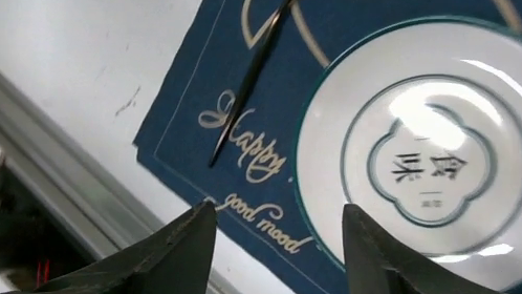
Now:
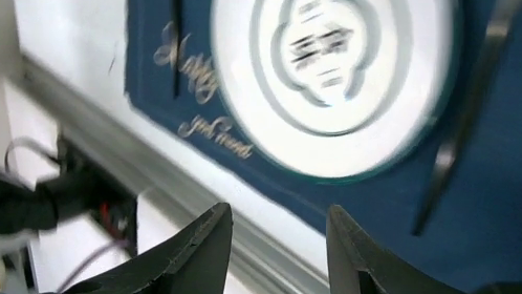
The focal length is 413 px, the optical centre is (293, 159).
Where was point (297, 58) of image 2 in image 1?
[399, 170]
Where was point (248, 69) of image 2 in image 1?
[332, 166]
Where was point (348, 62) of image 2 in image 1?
[458, 190]
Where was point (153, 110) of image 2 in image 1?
[169, 172]
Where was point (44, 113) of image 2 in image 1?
out of view
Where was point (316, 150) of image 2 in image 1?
hidden
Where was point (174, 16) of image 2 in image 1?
[245, 86]
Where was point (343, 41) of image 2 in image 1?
[457, 169]
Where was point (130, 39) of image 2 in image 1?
[162, 90]
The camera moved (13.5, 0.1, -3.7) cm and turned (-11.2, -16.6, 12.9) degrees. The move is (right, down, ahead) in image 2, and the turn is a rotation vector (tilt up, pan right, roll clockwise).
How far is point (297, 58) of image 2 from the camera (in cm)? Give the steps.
Same point in image 1: (399, 170)
Lens distortion: small
Without the rotation = (399, 170) rotated by (11.2, 16.6, -12.9) degrees = (534, 42)
Disparity in x = 534 - 297 = 237 px
Pixels from centre = 534 - 293 = 241 px
Depth = (focal length * move right - pixels from centre * move ahead) / disparity = (413 * 13.5 - 241 * (-3.7)) / 237 = (5575.5 - (-891.7)) / 237 = 6467.2 / 237 = 27.3 cm
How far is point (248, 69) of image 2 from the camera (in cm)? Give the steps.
Same point in image 1: (332, 166)
Lens distortion: small
Without the rotation = (332, 166) rotated by (11.2, 16.6, -12.9) degrees = (452, 58)
Disparity in x = 452 - 248 = 204 px
Pixels from centre = 452 - 293 = 159 px
Depth = (focal length * move right - pixels from centre * move ahead) / disparity = (413 * 13.5 - 159 * (-3.7)) / 204 = (5575.5 - (-588.3)) / 204 = 6163.8 / 204 = 30.2 cm
